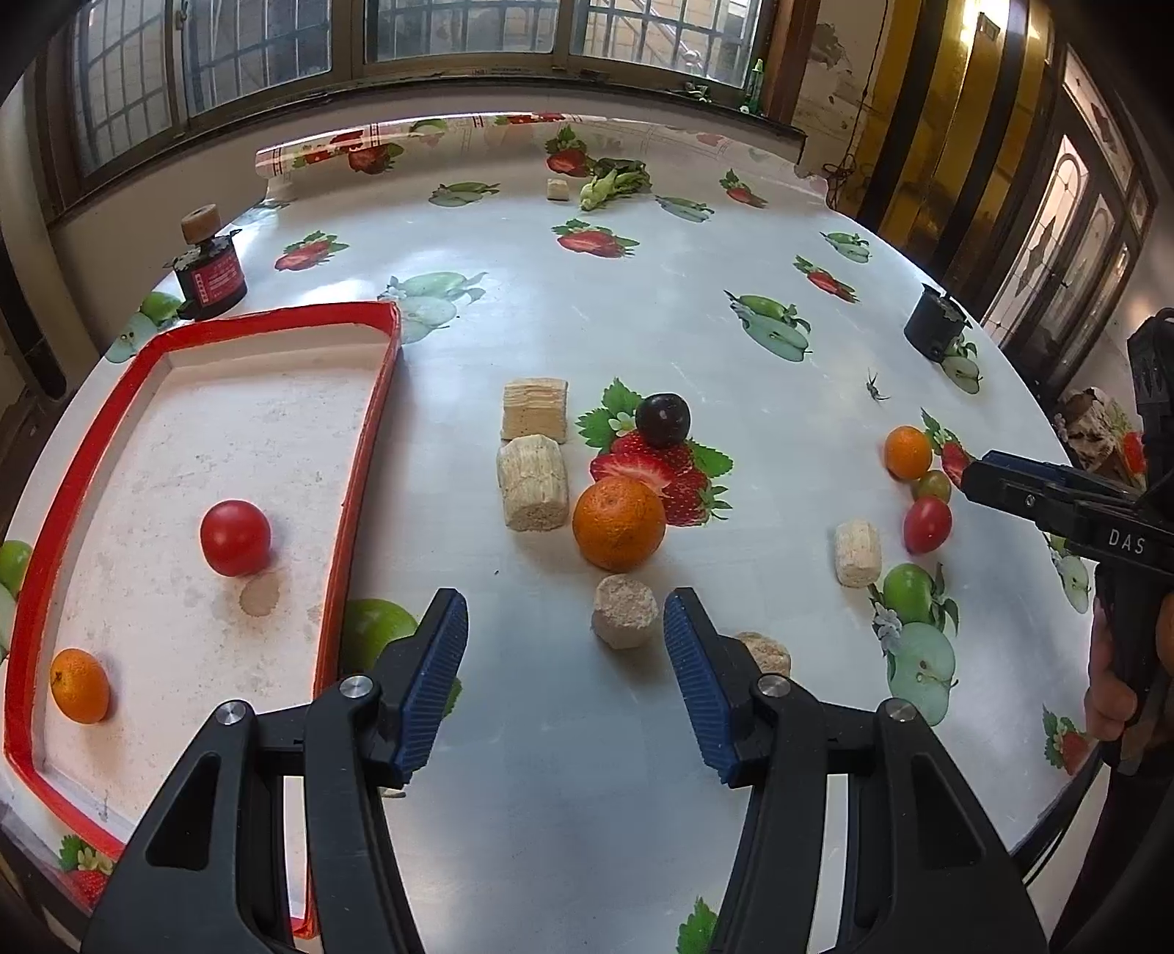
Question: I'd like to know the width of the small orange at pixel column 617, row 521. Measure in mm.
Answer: 35mm

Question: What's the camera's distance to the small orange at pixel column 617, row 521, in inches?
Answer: 6.4in

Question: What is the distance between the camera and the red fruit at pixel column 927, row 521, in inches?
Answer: 7.3in

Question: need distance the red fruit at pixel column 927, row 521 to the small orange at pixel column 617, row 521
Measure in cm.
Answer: 17.9cm

